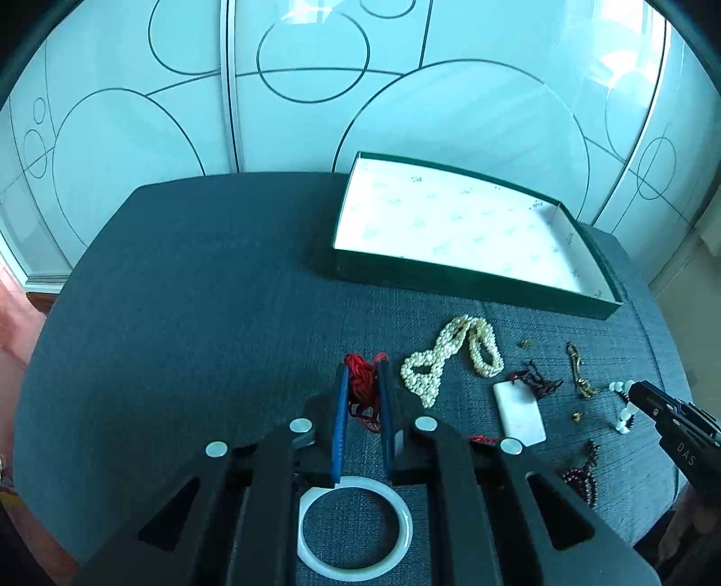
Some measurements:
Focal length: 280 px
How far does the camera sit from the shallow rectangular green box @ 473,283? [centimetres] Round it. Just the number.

22

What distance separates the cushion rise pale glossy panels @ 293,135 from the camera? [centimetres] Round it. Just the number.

34

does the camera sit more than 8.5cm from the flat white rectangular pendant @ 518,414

yep

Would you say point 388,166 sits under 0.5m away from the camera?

yep

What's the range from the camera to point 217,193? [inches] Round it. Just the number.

12

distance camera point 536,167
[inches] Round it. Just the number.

14

